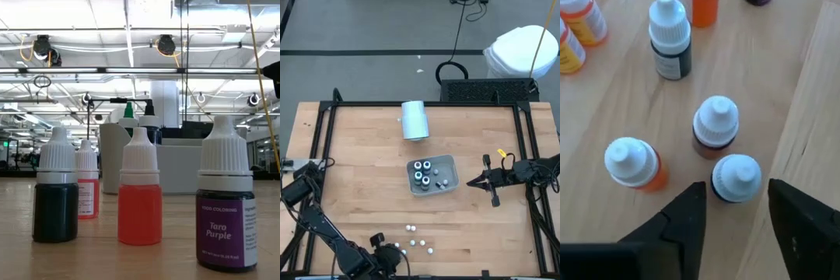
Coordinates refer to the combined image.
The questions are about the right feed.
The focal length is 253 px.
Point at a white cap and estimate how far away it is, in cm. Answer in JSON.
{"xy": [735, 178], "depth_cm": 8.6}
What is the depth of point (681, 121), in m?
0.134
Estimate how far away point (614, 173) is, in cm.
8.3
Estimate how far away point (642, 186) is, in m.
0.099
